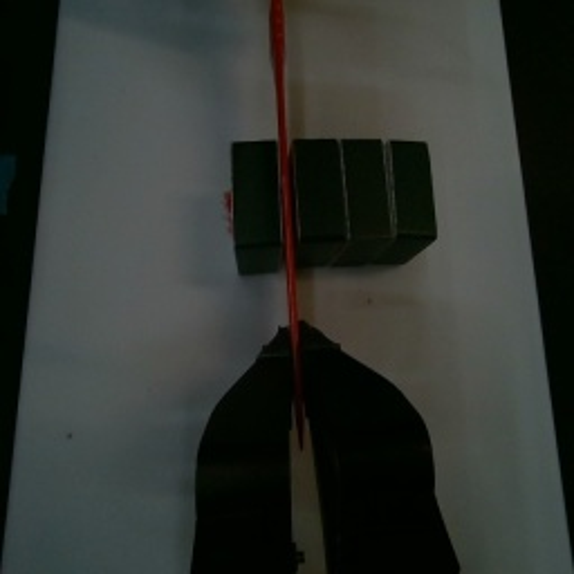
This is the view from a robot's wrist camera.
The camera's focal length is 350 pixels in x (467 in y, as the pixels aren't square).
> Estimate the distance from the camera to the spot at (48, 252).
about 15.7 cm
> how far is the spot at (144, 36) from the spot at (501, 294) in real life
about 21.1 cm
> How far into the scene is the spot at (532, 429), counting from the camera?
about 17.4 cm
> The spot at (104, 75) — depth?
about 17.0 cm
